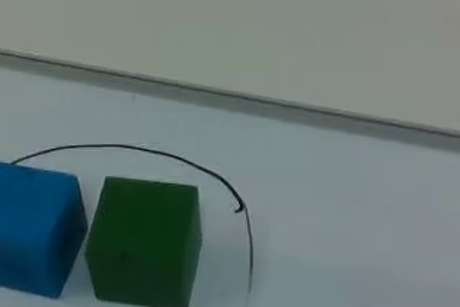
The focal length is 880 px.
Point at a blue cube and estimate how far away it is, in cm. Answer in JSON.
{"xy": [24, 227], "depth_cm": 44.9}
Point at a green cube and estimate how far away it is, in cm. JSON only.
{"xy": [144, 239], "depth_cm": 43.6}
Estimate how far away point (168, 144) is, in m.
0.545
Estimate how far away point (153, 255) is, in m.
0.431
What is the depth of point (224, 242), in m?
0.491
